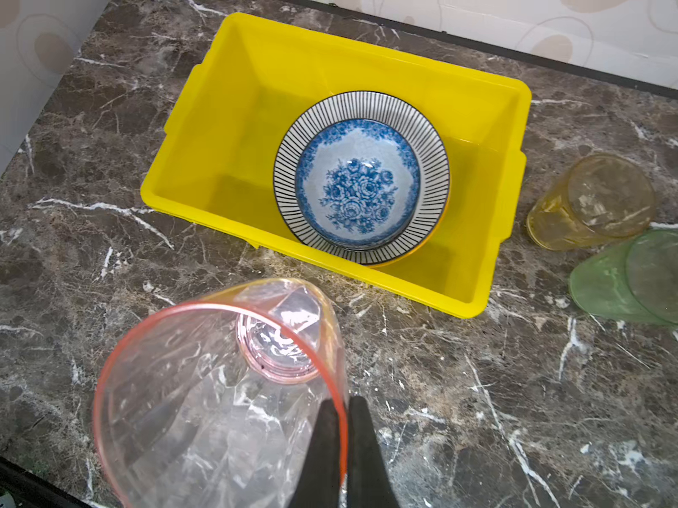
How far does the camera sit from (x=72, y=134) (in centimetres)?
44.6

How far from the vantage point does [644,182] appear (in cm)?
27.6

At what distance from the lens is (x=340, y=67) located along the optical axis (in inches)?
13.46

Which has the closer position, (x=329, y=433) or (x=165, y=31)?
(x=329, y=433)

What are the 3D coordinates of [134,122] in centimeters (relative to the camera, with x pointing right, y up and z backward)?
(-31.3, 18.9, -44.2)

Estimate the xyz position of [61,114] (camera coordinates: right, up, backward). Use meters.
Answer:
(-0.437, 0.205, -0.455)

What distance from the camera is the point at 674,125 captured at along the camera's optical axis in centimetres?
37.7

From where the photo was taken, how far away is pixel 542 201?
1.072 feet

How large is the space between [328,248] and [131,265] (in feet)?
0.921

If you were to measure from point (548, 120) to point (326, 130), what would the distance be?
33.5 centimetres

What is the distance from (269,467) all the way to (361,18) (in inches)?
21.84

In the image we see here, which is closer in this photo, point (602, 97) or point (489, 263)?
point (489, 263)

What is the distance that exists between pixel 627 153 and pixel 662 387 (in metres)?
0.275

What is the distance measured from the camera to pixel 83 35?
0.530 meters

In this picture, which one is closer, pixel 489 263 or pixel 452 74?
pixel 489 263

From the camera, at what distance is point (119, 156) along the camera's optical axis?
16.97 inches

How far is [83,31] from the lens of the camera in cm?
52.8
